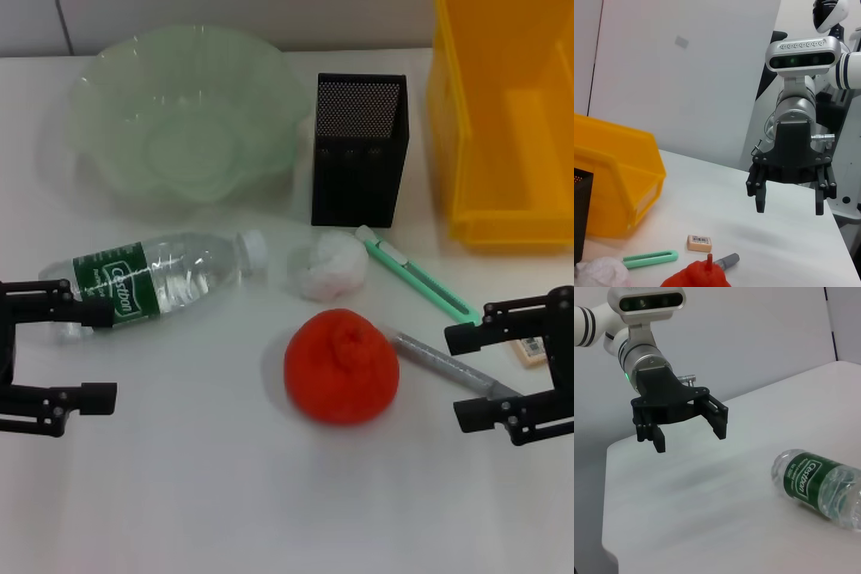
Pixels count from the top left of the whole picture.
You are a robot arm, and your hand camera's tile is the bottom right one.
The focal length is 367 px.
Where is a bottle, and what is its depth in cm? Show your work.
Location: (818, 484)
Edge pixels: (813, 508), (830, 459)
Size in the image = √((830 − 813)² + (508 − 459)²) = 52 px
Actual size ≈ 5.8 cm
Distance = focal length × actual size / size in the image = 367 × 5.8 / 52 = 40.9 cm
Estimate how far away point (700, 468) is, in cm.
62.7
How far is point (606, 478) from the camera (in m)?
0.712
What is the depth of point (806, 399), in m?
0.752
